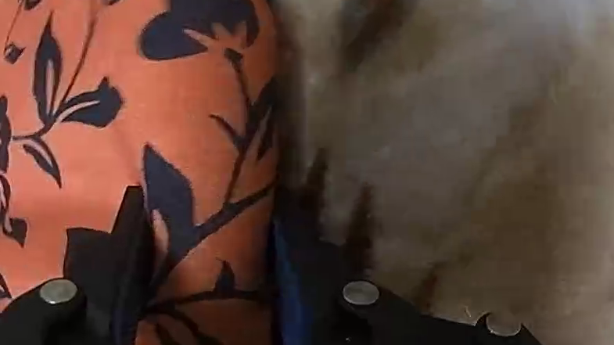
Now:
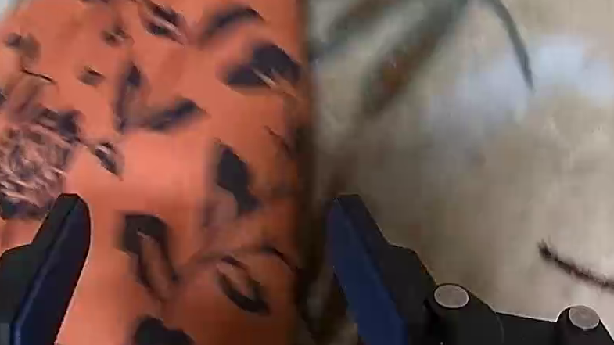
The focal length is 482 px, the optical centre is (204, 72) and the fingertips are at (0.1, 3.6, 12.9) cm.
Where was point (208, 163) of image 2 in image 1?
[141, 158]
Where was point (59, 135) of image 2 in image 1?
out of view
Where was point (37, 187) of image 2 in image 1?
out of view
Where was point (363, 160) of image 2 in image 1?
[354, 127]
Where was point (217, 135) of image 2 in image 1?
[144, 121]
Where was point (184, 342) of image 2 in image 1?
out of view
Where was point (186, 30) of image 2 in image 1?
out of view
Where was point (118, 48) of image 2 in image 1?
[35, 14]
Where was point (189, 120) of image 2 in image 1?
[111, 101]
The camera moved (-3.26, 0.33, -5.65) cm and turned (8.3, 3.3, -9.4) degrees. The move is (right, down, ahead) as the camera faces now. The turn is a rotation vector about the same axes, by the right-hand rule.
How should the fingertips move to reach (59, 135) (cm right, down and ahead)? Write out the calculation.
In image 1: out of view, so can't triangulate
Depth by eye ≈ 24.0 cm
Right of the camera ≈ -7.5 cm
Down from the camera ≈ 3.2 cm
From the fingertips = (right, down, depth) - fingertips = (-7.5, 3.2, 24.0) - (0.1, 3.6, 12.9) = (-7.6, -0.4, 11.1) cm
Between the fingers? no
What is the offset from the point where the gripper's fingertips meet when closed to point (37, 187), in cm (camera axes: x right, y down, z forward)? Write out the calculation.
In image 1: out of view, so can't triangulate
Depth by eye ≈ 23.5 cm
Right of the camera ≈ -8.7 cm
Down from the camera ≈ 6.0 cm
From the fingertips = (right, down, depth) - fingertips = (-8.7, 6.0, 23.5) - (0.1, 3.6, 12.9) = (-8.8, 2.4, 10.6) cm
Between the fingers? no
